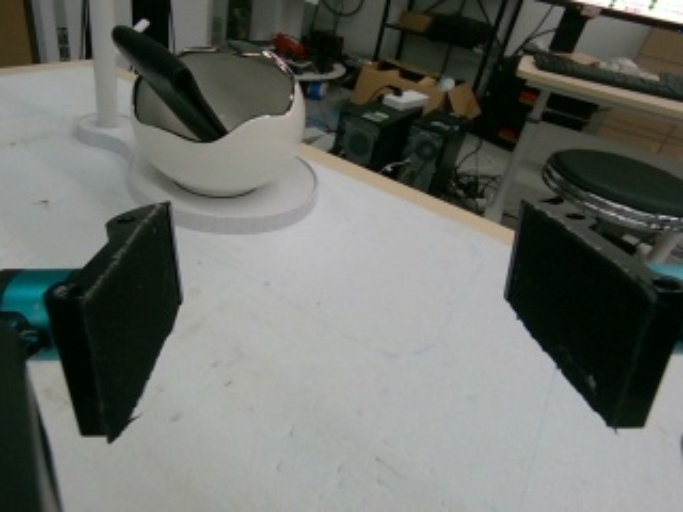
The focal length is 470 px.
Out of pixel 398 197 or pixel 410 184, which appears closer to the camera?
pixel 398 197

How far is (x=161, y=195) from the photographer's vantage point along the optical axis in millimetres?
354

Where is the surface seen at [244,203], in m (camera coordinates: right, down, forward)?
(-0.078, -0.042, 0.368)

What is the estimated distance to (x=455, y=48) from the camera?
3.166 m

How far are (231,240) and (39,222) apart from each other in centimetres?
13.7

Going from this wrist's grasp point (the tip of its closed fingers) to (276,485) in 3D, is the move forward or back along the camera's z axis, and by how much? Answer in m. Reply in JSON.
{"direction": "forward", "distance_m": 0.089}

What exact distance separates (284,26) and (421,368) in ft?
11.008

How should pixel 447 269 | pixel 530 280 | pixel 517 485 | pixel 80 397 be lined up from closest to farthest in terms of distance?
1. pixel 80 397
2. pixel 530 280
3. pixel 517 485
4. pixel 447 269

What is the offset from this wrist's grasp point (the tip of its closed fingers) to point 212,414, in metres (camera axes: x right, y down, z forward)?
(-0.064, 0.071, 0.110)

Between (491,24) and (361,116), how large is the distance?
5.826ft

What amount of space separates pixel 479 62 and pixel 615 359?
3.362m

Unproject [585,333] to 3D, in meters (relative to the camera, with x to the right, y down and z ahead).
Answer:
(0.045, 0.014, 0.088)

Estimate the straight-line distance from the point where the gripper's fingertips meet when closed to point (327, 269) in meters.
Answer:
0.227

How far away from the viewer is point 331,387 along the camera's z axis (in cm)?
25.2

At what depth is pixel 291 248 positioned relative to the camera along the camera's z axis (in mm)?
354

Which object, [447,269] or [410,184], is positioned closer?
[447,269]

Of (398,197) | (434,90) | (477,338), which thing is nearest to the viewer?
(477,338)

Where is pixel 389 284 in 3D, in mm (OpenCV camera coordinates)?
(34, 21, 339)

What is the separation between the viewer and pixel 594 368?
0.284 feet

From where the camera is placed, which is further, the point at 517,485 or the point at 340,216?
the point at 340,216

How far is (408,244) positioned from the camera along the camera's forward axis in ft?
1.285

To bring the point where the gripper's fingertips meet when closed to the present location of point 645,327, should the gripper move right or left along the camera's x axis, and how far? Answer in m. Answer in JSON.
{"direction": "right", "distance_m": 0.046}

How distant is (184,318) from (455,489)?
6.70 inches

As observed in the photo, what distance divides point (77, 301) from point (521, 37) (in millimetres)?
3357

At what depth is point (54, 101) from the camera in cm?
50.1

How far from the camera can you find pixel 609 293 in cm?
8.2

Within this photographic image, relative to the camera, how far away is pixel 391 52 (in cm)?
336.5
